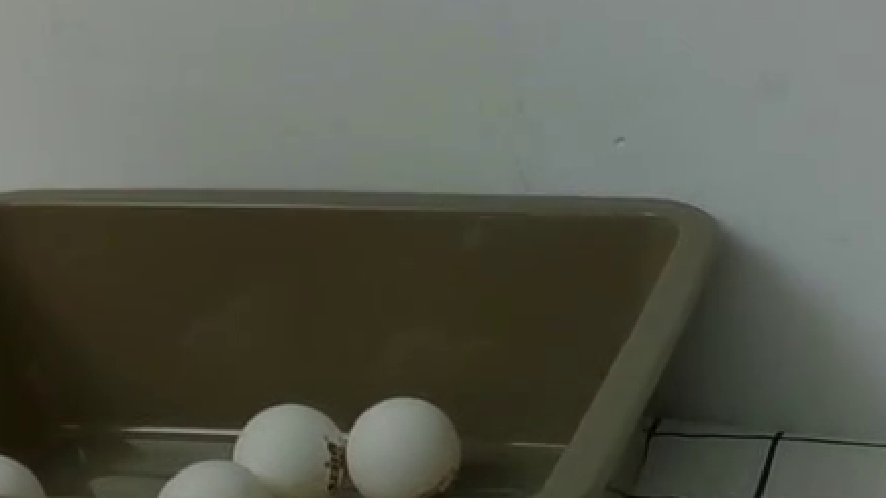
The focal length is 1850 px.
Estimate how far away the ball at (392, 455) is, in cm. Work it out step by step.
Real size: about 3.9 cm
Endpoints: (346, 455), (460, 455)
Size in pixels = 460 - 346 = 114 px
Depth = focal length * real size / size in pixels = 1850 * 3.9 / 114 = 63.3 cm
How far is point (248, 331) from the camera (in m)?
0.701
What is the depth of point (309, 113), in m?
0.692
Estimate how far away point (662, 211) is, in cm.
64.6
